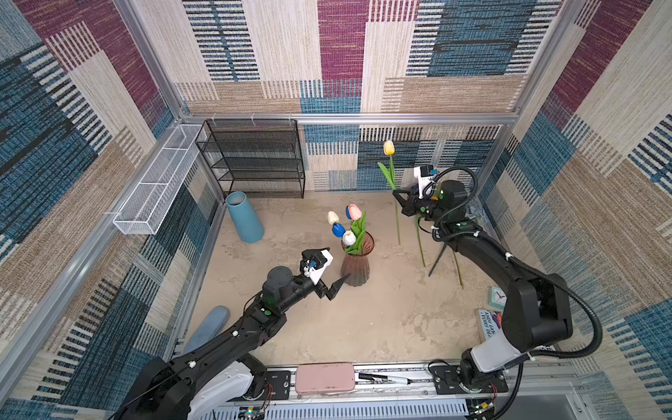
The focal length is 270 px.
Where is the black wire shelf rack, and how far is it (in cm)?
(263, 158), 113.2 cm
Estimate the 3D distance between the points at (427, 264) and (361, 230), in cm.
36.7
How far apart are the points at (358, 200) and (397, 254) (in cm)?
32.4
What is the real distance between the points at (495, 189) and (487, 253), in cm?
69.7
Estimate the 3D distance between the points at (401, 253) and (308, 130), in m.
0.601
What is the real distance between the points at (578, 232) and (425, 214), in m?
0.430
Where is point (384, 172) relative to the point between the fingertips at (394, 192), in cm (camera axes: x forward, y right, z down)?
-3.4, -4.1, -6.0
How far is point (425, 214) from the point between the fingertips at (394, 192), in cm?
13.9
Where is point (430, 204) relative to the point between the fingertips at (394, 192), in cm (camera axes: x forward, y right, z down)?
-11.1, 7.6, 4.5
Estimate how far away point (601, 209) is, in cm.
67.7
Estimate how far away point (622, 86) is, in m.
0.620
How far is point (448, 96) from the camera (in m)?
0.943
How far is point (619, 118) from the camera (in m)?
0.627
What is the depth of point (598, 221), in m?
0.684
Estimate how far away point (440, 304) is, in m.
0.900
